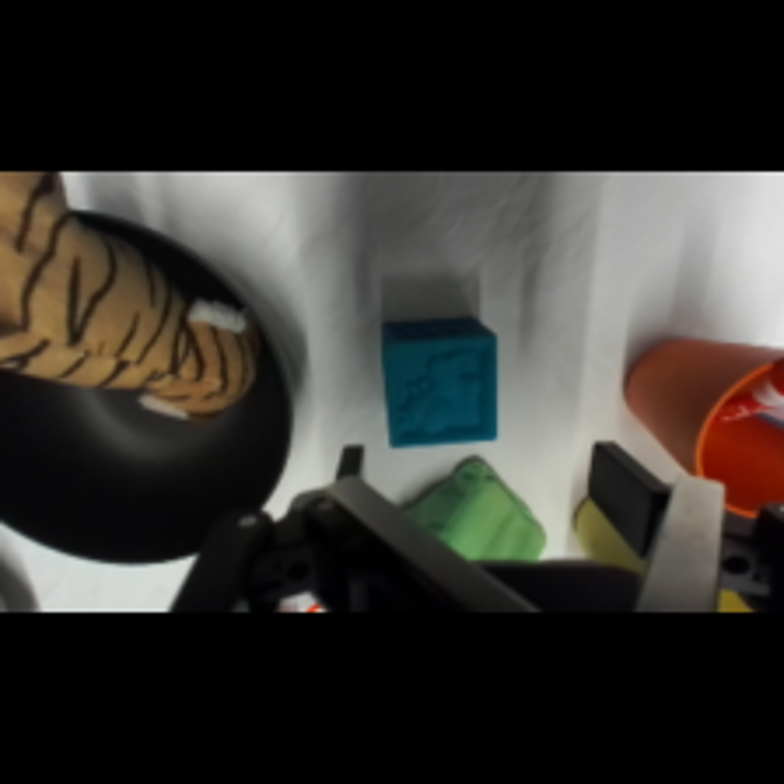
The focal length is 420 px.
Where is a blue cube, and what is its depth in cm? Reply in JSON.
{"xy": [439, 376], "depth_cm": 20.7}
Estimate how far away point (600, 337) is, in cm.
25.4
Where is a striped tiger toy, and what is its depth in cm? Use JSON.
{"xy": [78, 306], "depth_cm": 15.5}
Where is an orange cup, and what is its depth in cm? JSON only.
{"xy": [677, 390], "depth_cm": 21.2}
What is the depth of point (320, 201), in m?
0.228
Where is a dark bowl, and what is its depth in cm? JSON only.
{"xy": [92, 474], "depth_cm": 25.0}
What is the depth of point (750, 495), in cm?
21.9
